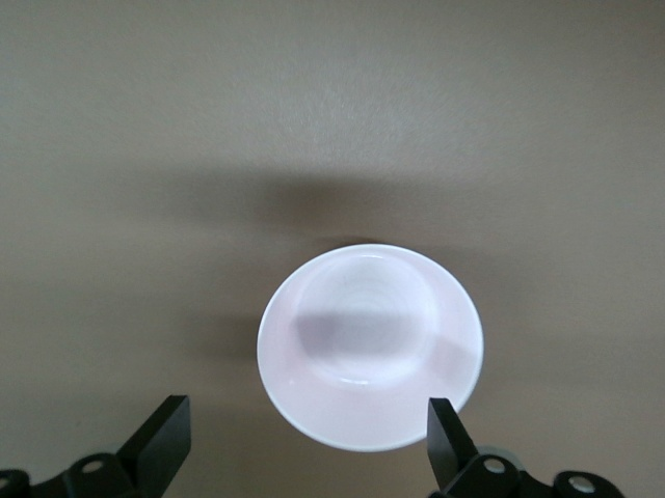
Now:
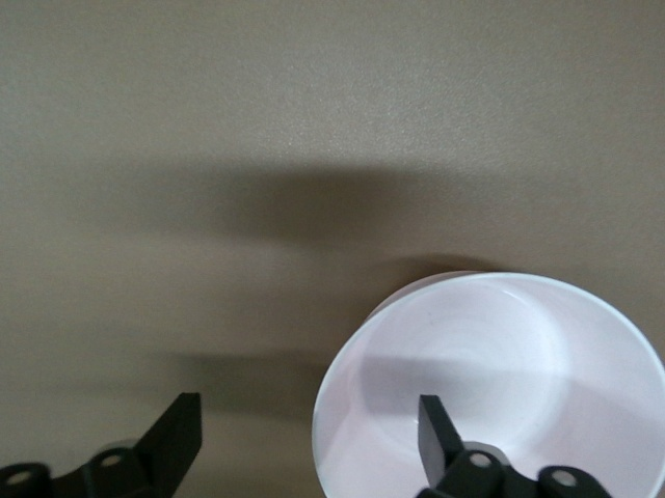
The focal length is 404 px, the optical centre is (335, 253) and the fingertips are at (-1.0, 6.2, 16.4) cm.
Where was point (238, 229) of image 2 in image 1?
[210, 218]
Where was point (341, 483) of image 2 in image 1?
[287, 401]
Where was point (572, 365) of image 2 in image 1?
[439, 313]
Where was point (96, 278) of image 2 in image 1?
[107, 252]
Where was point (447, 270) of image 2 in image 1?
[356, 246]
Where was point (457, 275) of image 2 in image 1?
[358, 248]
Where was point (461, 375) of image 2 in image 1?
[367, 321]
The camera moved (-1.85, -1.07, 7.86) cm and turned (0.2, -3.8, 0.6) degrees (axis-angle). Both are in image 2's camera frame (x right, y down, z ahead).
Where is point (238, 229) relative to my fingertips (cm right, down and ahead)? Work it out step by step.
Same point in image 1: (210, 218)
Lens distortion: small
Corrected for the turn = (210, 218) rotated by (-0.2, 3.8, -0.6) degrees = (238, 221)
Disparity in y = 221 - 229 = -8 px, too small to triangulate
Estimated depth ≈ 17.5 cm
Right of the camera = (x - centre x) · depth / focal length = (238 - 335) · 17.5 / 404 = -4.2 cm
Down from the camera = (y - centre y) · depth / focal length = (229 - 253) · 17.5 / 404 = -1.0 cm
Offset = (right, down, depth) - fingertips = (-4.2, -1.0, 17.5) - (-1.0, 6.2, 16.4) = (-3.2, -7.2, 1.1) cm
Between the fingers? no
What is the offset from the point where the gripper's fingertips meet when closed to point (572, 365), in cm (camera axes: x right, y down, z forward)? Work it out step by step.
Same point in image 1: (439, 313)
Lens distortion: small
Corrected for the turn = (439, 313) rotated by (-0.2, 3.8, -0.6) degrees = (469, 314)
Disparity in x = 469 - 572 = -103 px
Pixels from centre = 469 - 335 = 134 px
Depth = (focal length · move right - pixels from centre · move ahead) / disparity = (404 · (-1.85) - 134 · 7.86) / (-103) = (-747.4 - 1053.24) / (-103) = -1800.64 / (-103) = 17.5 cm
Right of the camera = (x - centre x) · depth / focal length = (572 - 335) · 17.5 / 404 = 10.3 cm
Down from the camera = (y - centre y) · depth / focal length = (365 - 253) · 17.5 / 404 = 4.9 cm
Offset = (right, down, depth) - fingertips = (10.3, 4.9, 17.5) - (-1.0, 6.2, 16.4) = (11.3, -1.3, 1.1) cm
Between the fingers? no
